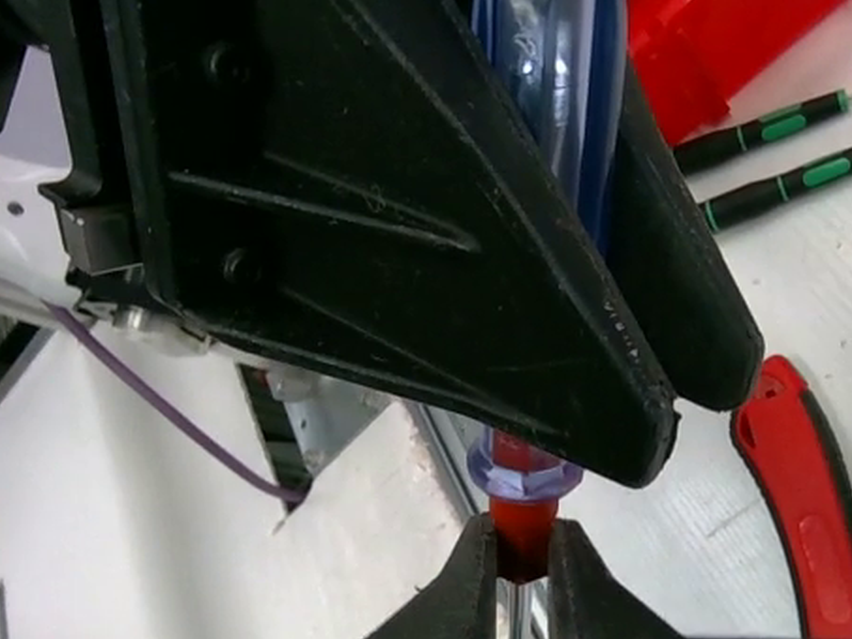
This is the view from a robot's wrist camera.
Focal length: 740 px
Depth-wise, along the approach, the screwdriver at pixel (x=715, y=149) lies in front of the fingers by 26.6 cm.
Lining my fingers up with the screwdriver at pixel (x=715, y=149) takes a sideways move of 9.8 cm right.
